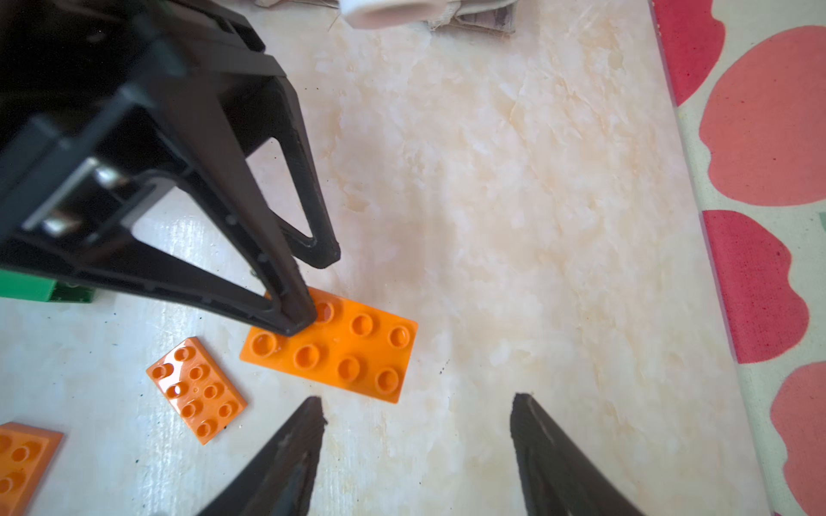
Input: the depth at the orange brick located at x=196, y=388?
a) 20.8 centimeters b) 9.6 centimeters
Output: a
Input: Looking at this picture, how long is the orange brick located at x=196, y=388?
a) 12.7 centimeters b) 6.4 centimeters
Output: b
